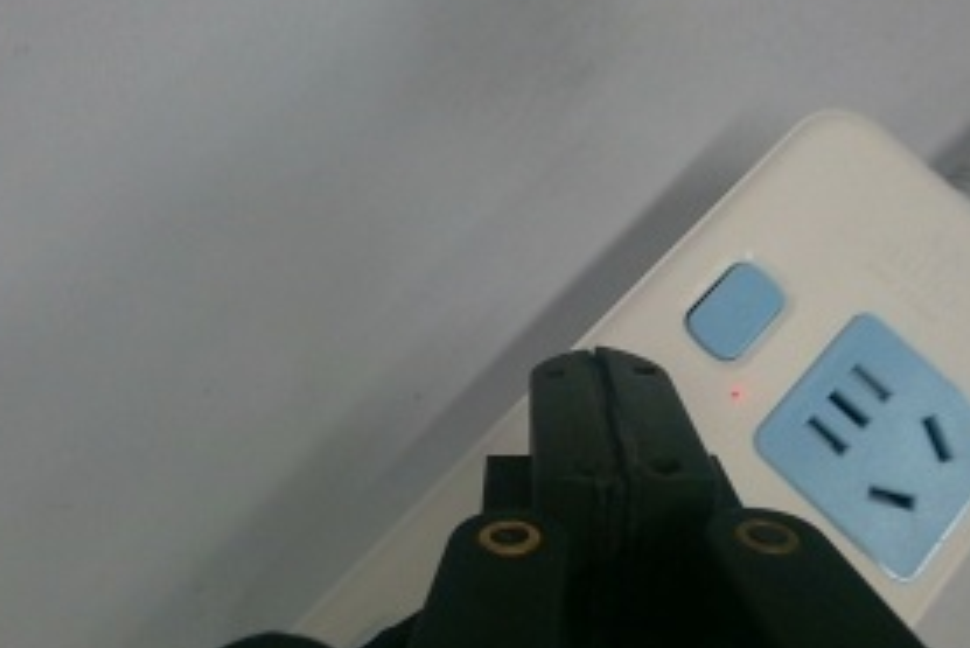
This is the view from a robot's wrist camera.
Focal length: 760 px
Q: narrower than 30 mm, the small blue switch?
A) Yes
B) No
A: A
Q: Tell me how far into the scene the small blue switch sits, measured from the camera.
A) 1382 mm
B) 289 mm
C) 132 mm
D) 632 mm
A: C
